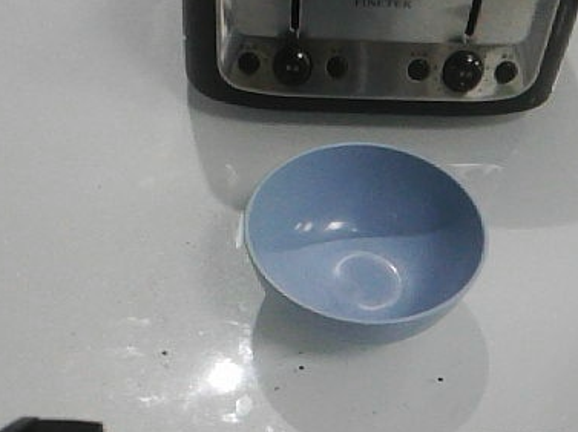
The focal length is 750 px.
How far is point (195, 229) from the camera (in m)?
0.490
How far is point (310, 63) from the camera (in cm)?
51.2
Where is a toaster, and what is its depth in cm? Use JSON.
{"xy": [396, 42], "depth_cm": 50.7}
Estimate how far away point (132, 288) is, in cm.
45.9
